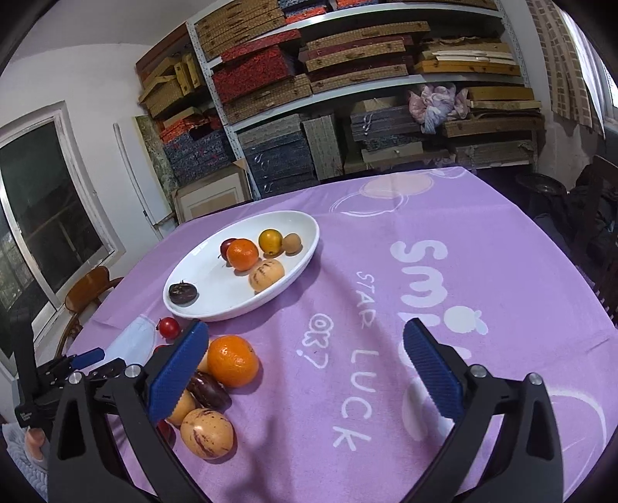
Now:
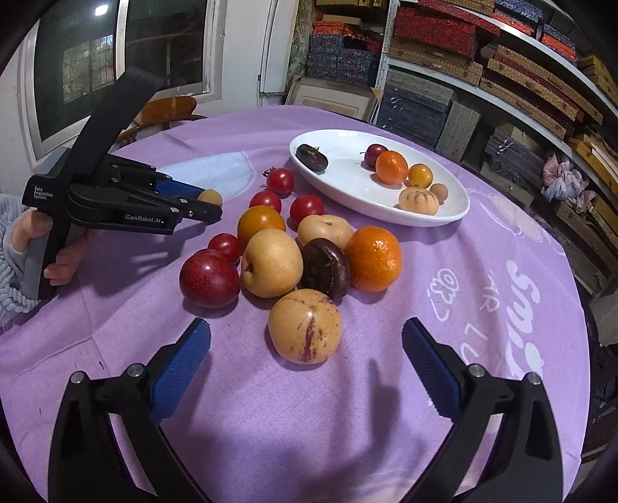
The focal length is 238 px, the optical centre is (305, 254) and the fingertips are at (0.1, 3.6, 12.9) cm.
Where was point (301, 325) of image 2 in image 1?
[192, 437]
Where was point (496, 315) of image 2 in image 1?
[376, 326]
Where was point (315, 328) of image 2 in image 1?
[198, 436]
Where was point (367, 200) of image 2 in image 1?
[221, 311]
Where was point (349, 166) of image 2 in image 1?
[217, 274]
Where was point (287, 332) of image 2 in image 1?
[189, 444]
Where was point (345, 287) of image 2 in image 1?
[221, 393]
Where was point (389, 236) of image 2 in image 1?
[229, 339]
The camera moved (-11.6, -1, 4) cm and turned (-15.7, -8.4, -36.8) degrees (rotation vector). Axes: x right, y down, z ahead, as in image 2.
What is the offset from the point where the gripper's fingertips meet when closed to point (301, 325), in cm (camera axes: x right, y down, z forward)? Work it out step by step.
In image 1: (192, 437)
Lens distortion: too large to triangulate
Depth ≈ 12.2 cm
Right of the camera ≈ -0.2 cm
Down from the camera ≈ 3.8 cm
Offset = (right, down, depth) - fingertips = (-0.2, 3.8, 12.2) - (0.1, 3.6, 12.9) = (-0.3, 0.2, -0.7) cm
Between the fingers? yes
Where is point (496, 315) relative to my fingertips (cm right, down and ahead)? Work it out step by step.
In image 1: (376, 326)
Lens distortion: too large to triangulate
Depth ≈ 15.6 cm
Right of the camera ≈ 17.1 cm
Down from the camera ≈ 5.5 cm
Offset = (right, down, depth) - fingertips = (17.1, 5.5, 15.6) - (0.1, 3.6, 12.9) = (17.0, 1.9, 2.7) cm
Between the fingers? no
